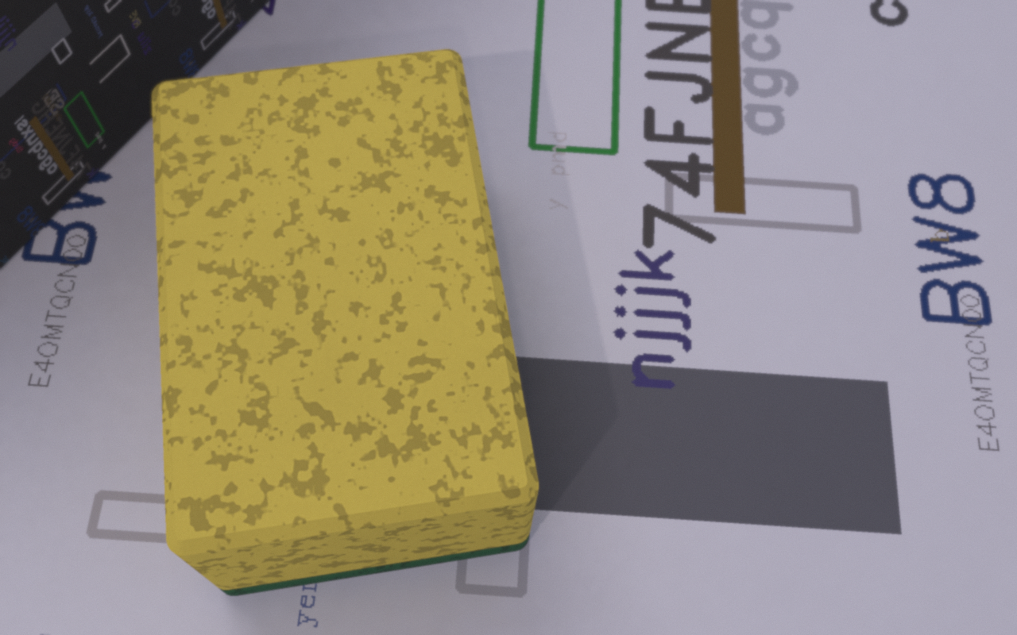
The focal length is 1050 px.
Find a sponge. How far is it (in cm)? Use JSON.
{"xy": [333, 326], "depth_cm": 18.2}
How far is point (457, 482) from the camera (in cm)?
17.1
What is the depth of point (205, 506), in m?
0.168
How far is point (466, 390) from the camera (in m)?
0.178
